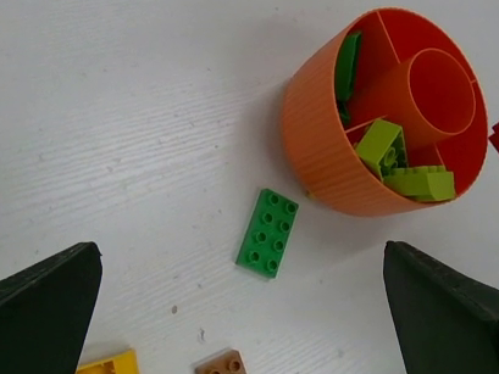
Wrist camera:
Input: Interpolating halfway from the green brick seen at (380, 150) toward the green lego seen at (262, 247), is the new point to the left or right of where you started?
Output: left
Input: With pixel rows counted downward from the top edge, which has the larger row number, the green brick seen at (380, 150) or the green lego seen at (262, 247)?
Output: the green lego
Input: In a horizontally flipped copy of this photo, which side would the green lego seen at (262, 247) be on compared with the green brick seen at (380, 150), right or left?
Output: right
